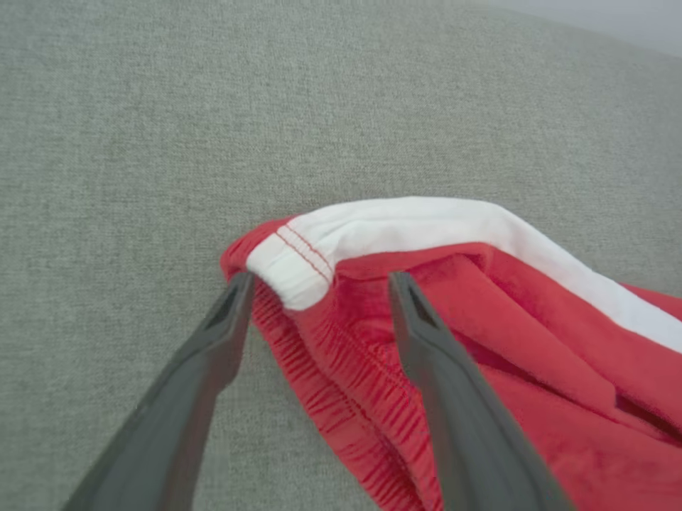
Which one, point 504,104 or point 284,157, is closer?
point 284,157

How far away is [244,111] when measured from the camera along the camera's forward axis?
13.9 cm

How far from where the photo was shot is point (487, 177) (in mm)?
166

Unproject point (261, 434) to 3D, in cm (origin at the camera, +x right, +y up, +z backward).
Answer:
(-2.6, -5.9, -11.4)

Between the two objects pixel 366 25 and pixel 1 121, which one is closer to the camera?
pixel 1 121

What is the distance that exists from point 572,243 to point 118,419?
0.657ft

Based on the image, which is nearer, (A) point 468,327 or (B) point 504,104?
(A) point 468,327

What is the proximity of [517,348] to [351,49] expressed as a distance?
153mm

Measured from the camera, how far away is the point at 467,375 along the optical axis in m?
0.07

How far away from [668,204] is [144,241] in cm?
27.0

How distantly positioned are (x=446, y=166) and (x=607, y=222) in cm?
9.4

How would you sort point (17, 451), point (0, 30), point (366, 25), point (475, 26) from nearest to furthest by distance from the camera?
1. point (17, 451)
2. point (0, 30)
3. point (366, 25)
4. point (475, 26)

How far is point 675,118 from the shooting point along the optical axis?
23.3 cm

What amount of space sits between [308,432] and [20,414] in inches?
3.52

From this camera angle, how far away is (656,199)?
19.9 centimetres

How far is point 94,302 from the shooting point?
0.11 metres

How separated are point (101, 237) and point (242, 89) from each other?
0.271 feet

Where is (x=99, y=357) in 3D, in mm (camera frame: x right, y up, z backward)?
(-77, -33, -104)

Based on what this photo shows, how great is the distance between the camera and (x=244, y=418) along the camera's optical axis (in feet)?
0.37

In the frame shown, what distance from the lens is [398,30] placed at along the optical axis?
0.18 metres

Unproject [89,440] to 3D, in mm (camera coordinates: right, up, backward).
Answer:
(-77, -57, -99)

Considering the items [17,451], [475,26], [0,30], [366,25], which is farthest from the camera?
[475,26]

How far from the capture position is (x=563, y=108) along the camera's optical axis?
199 mm
